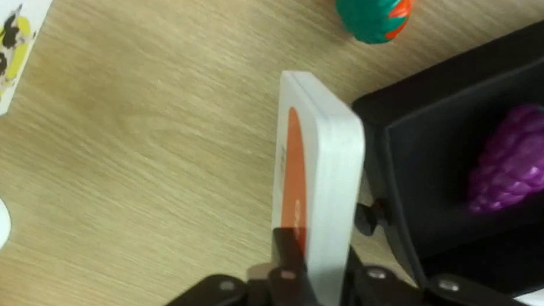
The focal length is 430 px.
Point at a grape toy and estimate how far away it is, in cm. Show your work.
Location: (526, 159)
Edge pixels: (506, 118), (542, 189)
Size in pixels = sqrt((542 - 506)^2 + (189 - 118)^2) = 80 px
Real size: about 4.9 cm
Depth = focal length * real size / size in pixels = 430 * 4.9 / 80 = 26.3 cm
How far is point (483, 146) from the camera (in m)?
0.295
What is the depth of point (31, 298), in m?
0.366
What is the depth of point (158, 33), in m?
0.274
